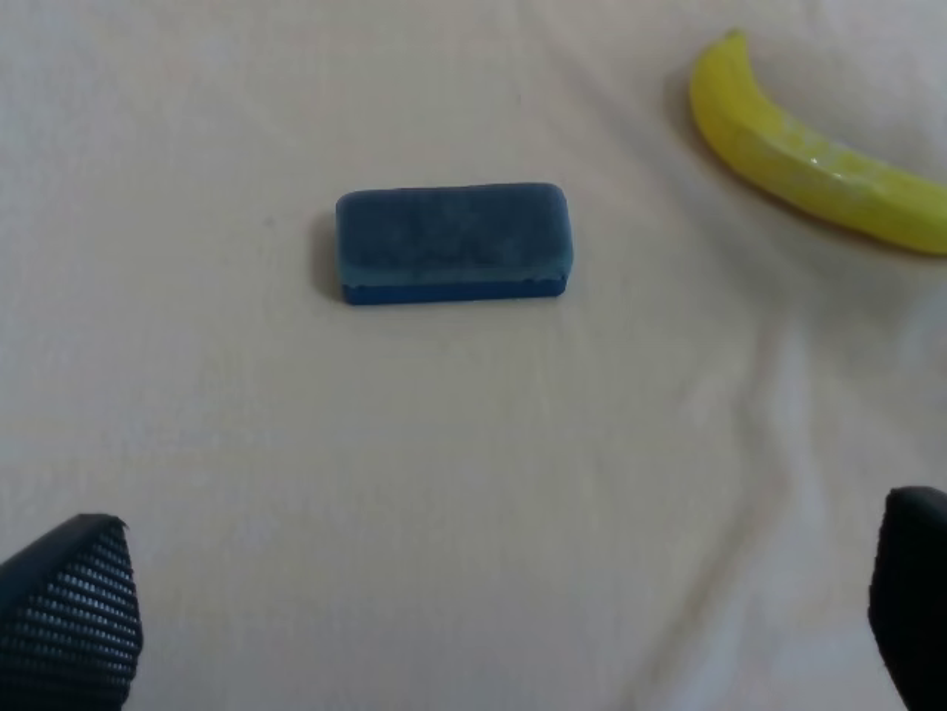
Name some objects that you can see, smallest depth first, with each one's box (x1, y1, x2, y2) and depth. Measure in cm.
1. blue rectangular eraser: [336, 184, 573, 305], 43.5 cm
2. yellow banana: [690, 31, 947, 255], 46.1 cm

